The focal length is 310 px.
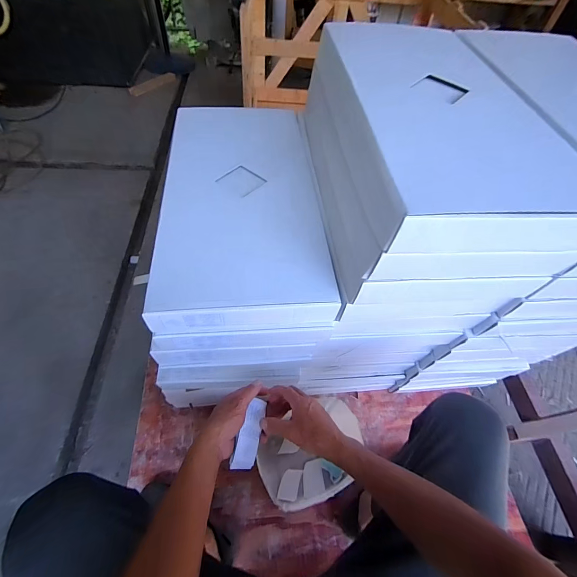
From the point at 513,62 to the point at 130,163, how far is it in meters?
1.760

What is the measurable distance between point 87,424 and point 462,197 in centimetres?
130.0

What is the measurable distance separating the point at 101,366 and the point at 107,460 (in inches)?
12.76

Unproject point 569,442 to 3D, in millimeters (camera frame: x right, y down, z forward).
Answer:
(1047, 574, 1149)

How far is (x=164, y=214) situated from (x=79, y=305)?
3.228 ft

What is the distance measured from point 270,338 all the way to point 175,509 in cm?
30.2

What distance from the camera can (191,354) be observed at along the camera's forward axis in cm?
59.6

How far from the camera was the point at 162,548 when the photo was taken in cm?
35.8

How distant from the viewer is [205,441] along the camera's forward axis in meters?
0.441

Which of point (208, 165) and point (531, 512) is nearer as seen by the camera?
point (208, 165)

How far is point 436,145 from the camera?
2.269 feet

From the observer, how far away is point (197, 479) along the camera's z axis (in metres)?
0.411

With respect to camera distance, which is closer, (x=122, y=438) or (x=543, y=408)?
(x=122, y=438)

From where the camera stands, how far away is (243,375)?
68.7 cm

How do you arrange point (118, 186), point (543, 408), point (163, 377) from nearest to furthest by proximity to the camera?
point (163, 377) < point (543, 408) < point (118, 186)

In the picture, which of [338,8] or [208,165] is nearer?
[208,165]

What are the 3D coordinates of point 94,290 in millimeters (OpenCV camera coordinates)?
(-828, 9, 1313)

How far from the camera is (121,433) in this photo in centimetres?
101.7

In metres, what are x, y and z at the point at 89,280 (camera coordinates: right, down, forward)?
(-0.871, -0.036, 1.350)

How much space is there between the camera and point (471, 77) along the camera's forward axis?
623 millimetres

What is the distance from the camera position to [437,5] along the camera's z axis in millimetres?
1794

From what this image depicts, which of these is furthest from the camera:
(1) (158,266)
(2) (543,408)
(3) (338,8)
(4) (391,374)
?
(3) (338,8)

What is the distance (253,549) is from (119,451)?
538 millimetres
